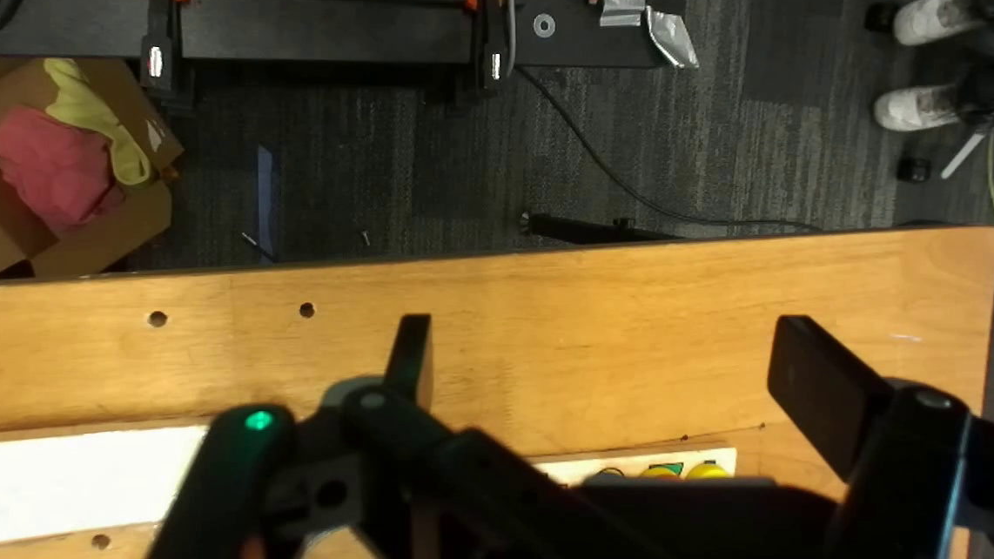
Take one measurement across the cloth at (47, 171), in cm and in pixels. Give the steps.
True span ≈ 15.5 cm
Endpoints: (19, 195), (94, 132)
Apparent span = √((94 − 19)² + (195 − 132)²) = 98 px
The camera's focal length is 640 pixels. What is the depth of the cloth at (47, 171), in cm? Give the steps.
Distance = focal length × true span ÷ apparent span = 640 × 15.5 ÷ 98 = 101.2 cm
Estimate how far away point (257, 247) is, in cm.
129.8
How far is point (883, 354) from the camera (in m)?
0.506
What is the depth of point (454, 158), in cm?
139.3
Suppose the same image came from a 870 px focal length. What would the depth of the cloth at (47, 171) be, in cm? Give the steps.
Distance = focal length × true span ÷ apparent span = 870 × 15.5 ÷ 98 = 137.6 cm
